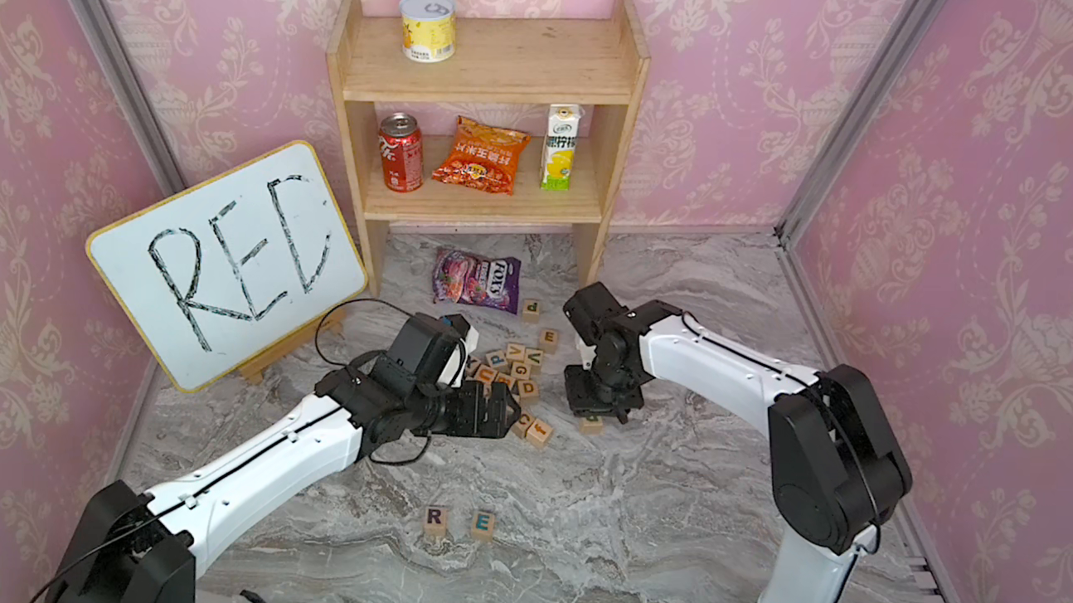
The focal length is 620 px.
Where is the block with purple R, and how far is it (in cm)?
(436, 521), 84.4 cm
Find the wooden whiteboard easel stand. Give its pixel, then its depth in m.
(254, 373), 0.976 m
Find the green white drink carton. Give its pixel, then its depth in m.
(562, 132), 0.910 m
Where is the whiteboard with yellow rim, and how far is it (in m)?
(220, 270), 0.915 m
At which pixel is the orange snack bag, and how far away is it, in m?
(487, 158), 0.982 m
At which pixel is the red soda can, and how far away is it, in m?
(400, 138), 0.910 m
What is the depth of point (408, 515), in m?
0.878
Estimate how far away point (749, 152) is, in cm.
111.5
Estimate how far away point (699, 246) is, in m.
1.213
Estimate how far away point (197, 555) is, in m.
0.437
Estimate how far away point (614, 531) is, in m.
0.864
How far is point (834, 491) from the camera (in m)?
0.495
